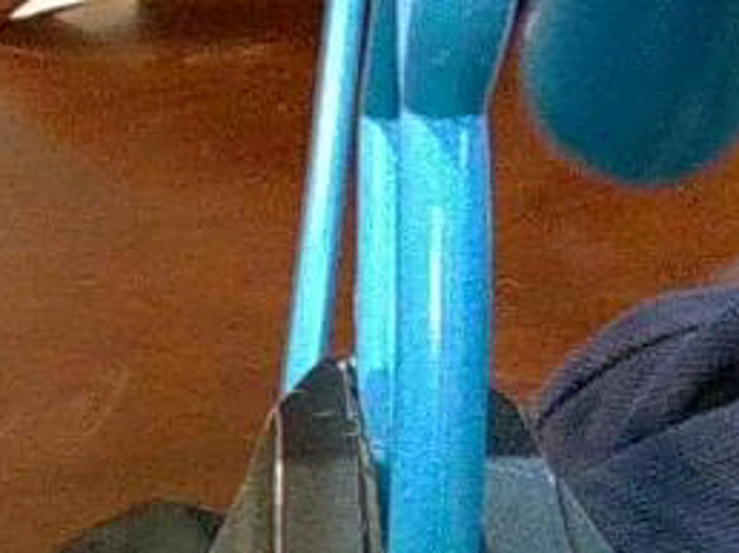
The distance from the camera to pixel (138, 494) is 32.7 centimeters.
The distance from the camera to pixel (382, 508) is 8.3 centimeters.
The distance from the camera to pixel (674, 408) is 18.1 centimeters.
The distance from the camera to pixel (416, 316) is 7.5 centimeters.
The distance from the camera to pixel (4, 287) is 43.1 centimeters.
